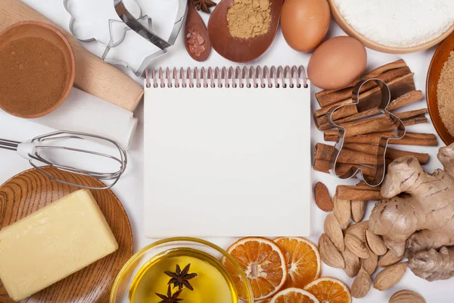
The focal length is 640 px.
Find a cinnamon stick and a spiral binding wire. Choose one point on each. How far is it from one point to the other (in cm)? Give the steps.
Cinnamon stick: at (377, 137), depth ≈ 61.5 cm
Spiral binding wire: at (227, 77), depth ≈ 61.0 cm
Offset across the image ≈ 15.5 cm
Depth offset = 61.5 - 61.0 = 0.5 cm
Straight-line distance = sqrt(offset across the image^2 + depth offset^2) = sqrt(15.5^2 + 0.5^2) = 15.5 cm
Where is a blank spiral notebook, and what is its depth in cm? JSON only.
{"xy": [227, 153], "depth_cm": 61.5}
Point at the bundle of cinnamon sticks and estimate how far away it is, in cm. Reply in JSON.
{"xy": [371, 121], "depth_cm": 61.7}
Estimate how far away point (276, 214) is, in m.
0.616
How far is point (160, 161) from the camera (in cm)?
61.3
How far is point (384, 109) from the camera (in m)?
0.608
